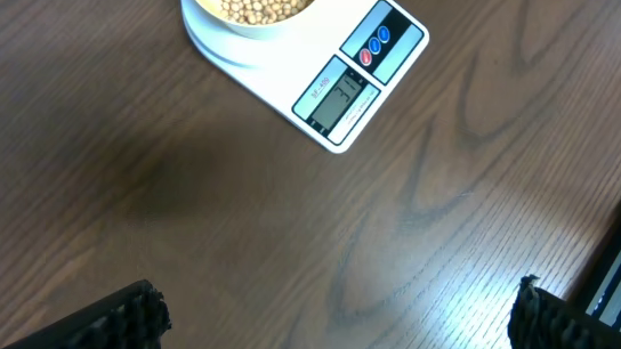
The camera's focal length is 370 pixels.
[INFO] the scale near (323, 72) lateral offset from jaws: Left by 1.7cm.
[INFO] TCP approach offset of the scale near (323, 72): 27.9cm.
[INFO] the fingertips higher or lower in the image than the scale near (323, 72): Lower.
